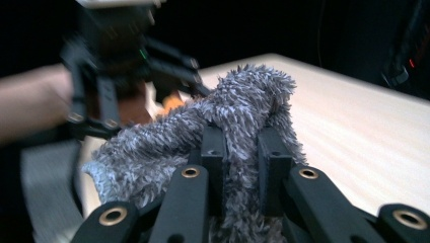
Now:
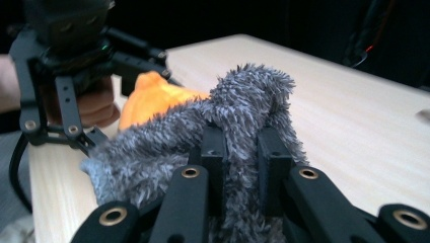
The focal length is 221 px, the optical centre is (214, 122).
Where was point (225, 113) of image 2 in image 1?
moved
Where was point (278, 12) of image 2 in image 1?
[310, 30]
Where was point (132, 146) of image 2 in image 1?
moved
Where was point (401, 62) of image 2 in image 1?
out of view
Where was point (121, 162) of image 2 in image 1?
moved
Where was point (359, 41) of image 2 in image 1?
[400, 56]
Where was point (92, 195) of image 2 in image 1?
hidden
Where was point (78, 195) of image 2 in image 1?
hidden
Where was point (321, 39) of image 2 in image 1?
[357, 56]
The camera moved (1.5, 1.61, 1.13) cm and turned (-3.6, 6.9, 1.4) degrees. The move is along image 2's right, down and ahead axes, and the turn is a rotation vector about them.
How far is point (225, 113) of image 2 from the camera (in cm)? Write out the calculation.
Match in image 1: it moved, so can't triangulate
Depth: about 8.8 cm
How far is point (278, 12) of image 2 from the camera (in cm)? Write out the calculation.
Match in image 1: (310, 30)
Lens distortion: small
Corrected for the turn = (310, 30) rotated by (3.6, -6.9, -1.4) degrees = (280, 16)
Shift in y = 16 - 12 = 4 px, too small to triangulate
Depth: about 140.9 cm
